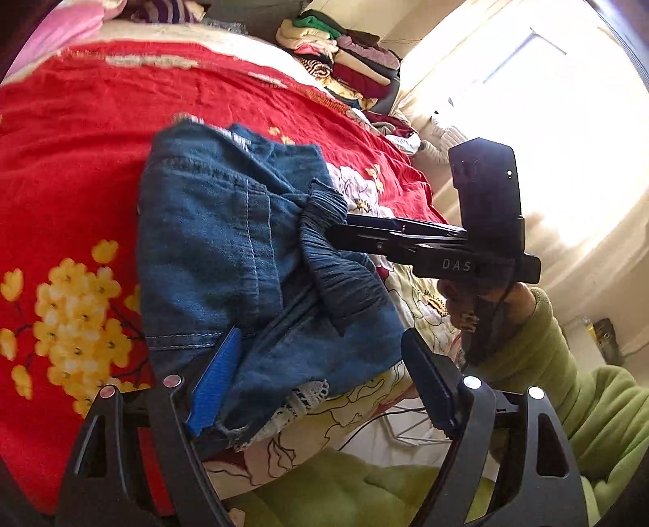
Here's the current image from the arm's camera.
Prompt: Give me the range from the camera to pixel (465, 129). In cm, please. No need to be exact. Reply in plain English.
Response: Looking through the camera, pixel (465, 129) is about 139 cm away.

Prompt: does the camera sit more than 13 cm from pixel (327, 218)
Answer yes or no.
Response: Yes.

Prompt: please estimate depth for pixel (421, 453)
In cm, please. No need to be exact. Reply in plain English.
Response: Pixel (421, 453) is at a depth of 76 cm.

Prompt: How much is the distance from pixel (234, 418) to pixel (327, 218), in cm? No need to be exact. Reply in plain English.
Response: The distance separating pixel (234, 418) and pixel (327, 218) is roughly 13 cm.

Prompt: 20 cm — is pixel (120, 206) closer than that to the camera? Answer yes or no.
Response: Yes.

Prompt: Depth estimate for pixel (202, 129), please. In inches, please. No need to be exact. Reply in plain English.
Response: Relative to the camera, pixel (202, 129) sits at a depth of 5 in.

